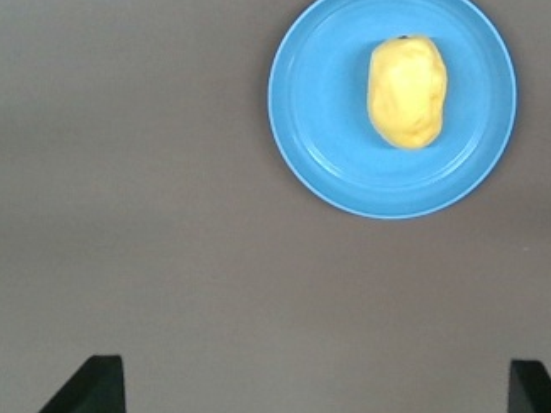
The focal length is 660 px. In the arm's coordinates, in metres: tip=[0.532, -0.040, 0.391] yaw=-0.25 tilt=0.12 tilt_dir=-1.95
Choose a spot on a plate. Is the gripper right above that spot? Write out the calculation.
Plate: at (320, 93)
Spot straight below the gripper: (354, 100)
Gap right in the image ≈ -0.028 m
Gap up in the image ≈ 0.005 m
Image right, in the arm's axes = (cos(yaw), sin(yaw)) = (cos(-0.25), sin(-0.25)) = (0.969, -0.247)
Image up, in the arm's axes = (-sin(yaw), cos(yaw)) = (0.247, 0.969)
Move = gap right * image right + gap up * image up = -0.028 * (0.969, -0.247) + 0.005 * (0.247, 0.969) = (-0.026, 0.012) m
New position = tip + move = (0.532, -0.040) + (-0.026, 0.012) = (0.506, -0.028) m
Distance to move = sqrt((-0.026)^2 + 0.012^2) = 0.029 m
Lined up (within 0.02 m)? 0.029 >= 0.02, so no
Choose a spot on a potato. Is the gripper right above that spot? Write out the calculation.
Potato: at (406, 93)
Spot straight below the gripper: (354, 100)
Gap right in the image ≈ 0.040 m
Gap up in the image ≈ 0.013 m
Image right, in the arm's axes = (cos(yaw), sin(yaw)) = (cos(-0.25), sin(-0.25)) = (0.969, -0.247)
Image up, in the arm's axes = (-sin(yaw), cos(yaw)) = (0.247, 0.969)
Move = gap right * image right + gap up * image up = 0.040 * (0.969, -0.247) + 0.013 * (0.247, 0.969) = (0.042, 0.003) m
New position = tip + move = (0.532, -0.040) + (0.042, 0.003) = (0.574, -0.037) m
Distance to move = sqrt(0.042^2 + 0.003^2) = 0.042 m
Lined up (within 0.02 m)? 0.042 >= 0.02, so no
